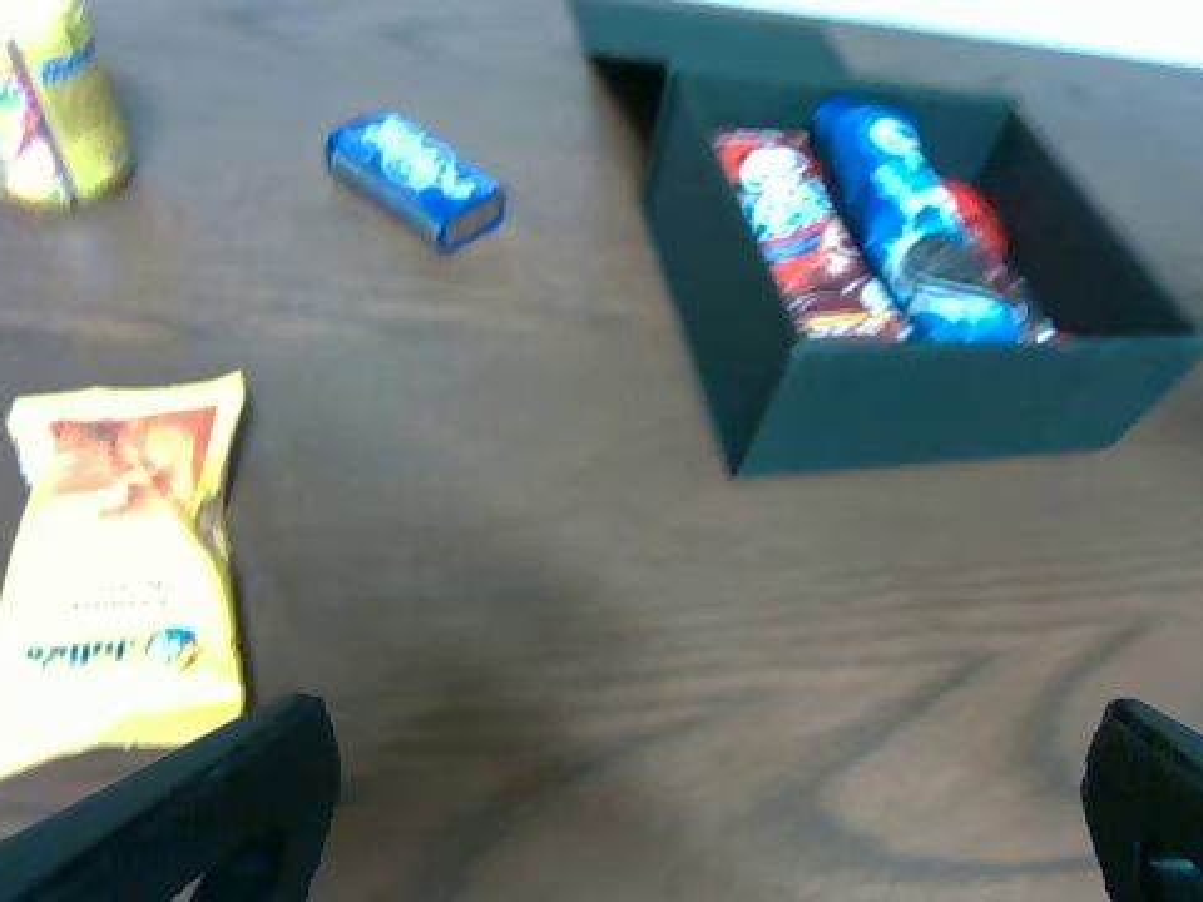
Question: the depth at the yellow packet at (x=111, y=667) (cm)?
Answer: About 21.5 centimetres

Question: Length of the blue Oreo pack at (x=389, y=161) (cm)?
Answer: About 8.1 centimetres

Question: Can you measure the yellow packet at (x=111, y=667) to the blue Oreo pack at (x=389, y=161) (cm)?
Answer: About 24.6 centimetres

